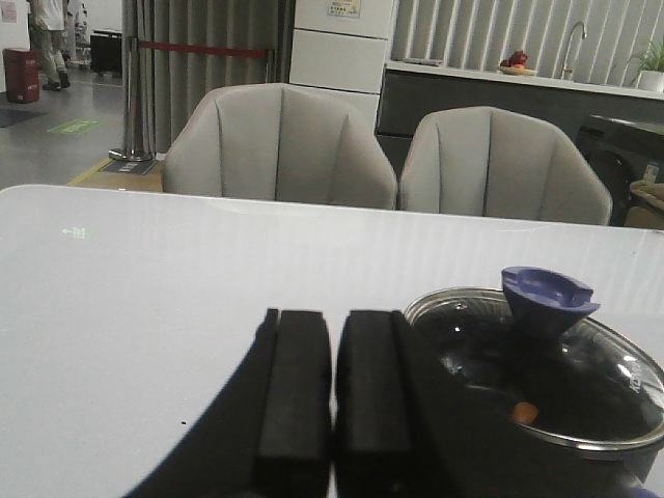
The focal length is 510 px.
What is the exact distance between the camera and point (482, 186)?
1.218m

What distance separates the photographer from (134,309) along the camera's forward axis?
20.09 inches

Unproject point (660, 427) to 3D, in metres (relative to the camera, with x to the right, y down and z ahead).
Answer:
(0.187, 0.114, 0.293)

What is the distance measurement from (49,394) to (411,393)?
0.385 m

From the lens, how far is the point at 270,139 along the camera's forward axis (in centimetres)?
112.5

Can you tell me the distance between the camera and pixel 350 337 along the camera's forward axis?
0.103m

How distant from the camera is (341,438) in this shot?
0.271 ft

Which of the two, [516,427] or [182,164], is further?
[182,164]

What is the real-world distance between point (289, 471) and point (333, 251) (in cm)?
64.0

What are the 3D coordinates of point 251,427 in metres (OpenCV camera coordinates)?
(-0.012, 0.029, 0.075)

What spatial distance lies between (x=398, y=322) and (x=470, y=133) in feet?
3.858

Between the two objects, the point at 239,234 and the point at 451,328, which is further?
the point at 239,234

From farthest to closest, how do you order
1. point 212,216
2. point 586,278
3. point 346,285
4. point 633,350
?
point 212,216
point 586,278
point 346,285
point 633,350

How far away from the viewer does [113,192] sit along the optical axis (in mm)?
865

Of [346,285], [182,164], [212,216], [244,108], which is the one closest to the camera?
[346,285]

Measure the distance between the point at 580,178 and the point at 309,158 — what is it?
1.950 feet

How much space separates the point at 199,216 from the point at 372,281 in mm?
312

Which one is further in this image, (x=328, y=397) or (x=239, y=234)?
(x=239, y=234)

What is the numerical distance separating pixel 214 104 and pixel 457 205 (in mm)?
588

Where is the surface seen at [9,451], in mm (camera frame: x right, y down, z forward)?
(-207, 143, 330)

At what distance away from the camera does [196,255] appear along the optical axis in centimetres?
65.1

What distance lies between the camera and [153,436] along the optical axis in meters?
0.357

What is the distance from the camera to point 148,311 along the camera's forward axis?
511 mm
